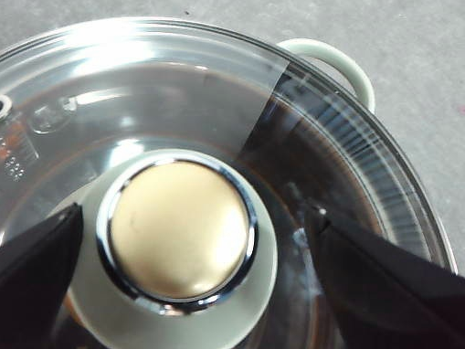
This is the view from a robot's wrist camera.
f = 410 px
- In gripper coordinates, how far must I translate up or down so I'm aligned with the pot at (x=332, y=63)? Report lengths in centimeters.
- Go 2.4 centimeters up.
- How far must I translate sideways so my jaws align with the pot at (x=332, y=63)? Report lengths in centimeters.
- Just about 8.2 centimeters to the right.
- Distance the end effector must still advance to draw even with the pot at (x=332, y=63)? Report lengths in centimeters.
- 12.7 centimeters forward.
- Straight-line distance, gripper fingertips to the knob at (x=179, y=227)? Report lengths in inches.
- Looks like 0.6 inches.
